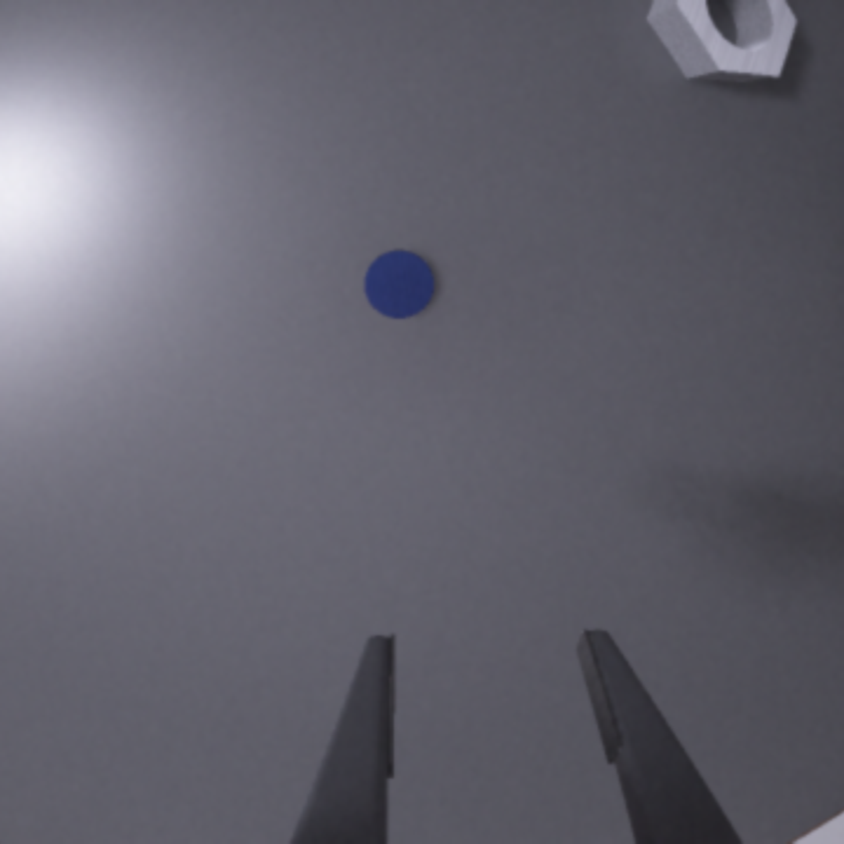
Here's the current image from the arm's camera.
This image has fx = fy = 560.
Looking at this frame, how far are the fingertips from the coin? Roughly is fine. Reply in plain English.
roughly 10 cm
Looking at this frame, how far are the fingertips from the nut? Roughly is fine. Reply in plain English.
roughly 16 cm
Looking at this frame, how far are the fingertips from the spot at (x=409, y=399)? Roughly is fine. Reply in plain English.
roughly 9 cm
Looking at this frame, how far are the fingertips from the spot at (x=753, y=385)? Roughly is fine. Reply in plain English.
roughly 15 cm
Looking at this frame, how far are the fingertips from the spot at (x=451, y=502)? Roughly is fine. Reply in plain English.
roughly 9 cm
